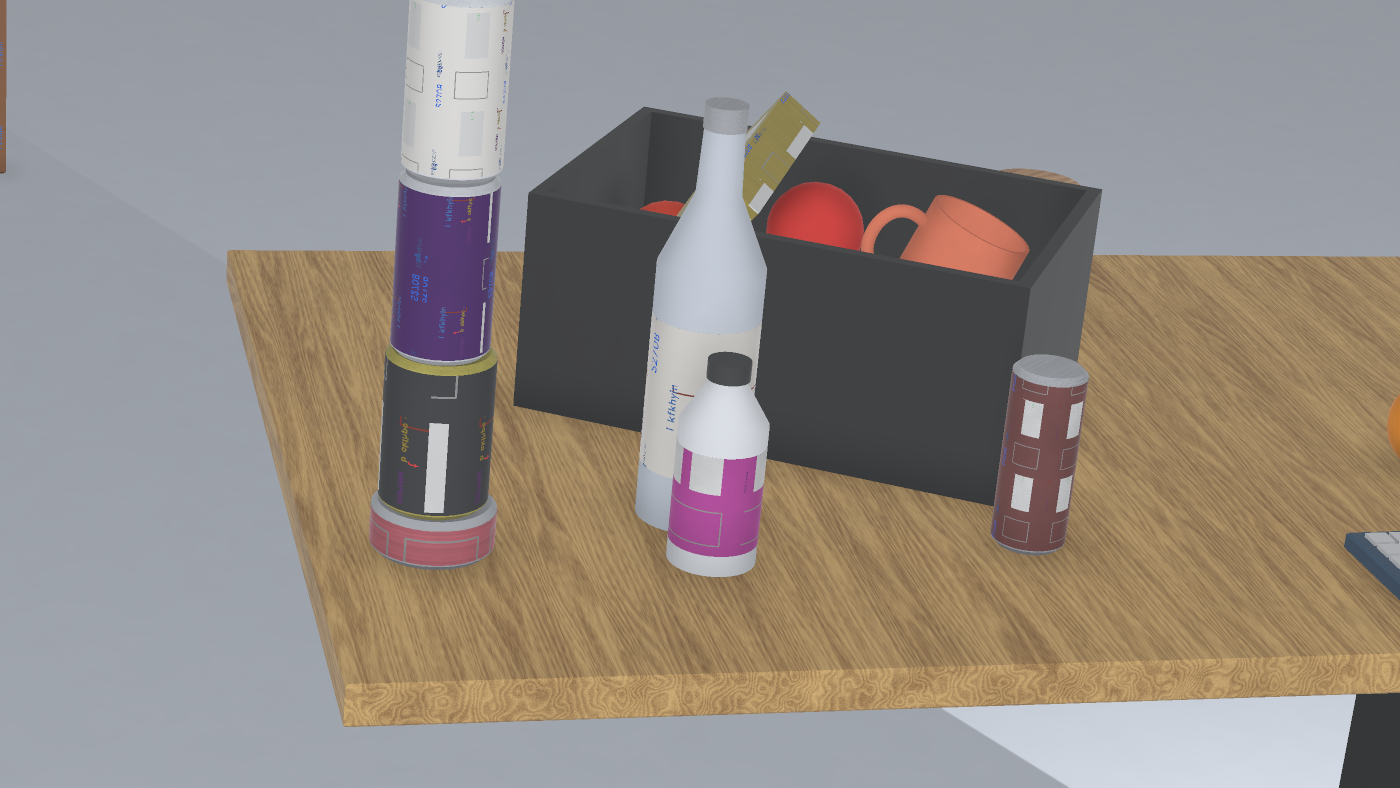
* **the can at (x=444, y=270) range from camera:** 1.97 metres
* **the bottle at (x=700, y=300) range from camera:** 2.07 metres
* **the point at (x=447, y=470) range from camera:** 2.02 metres
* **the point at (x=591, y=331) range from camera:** 2.29 metres
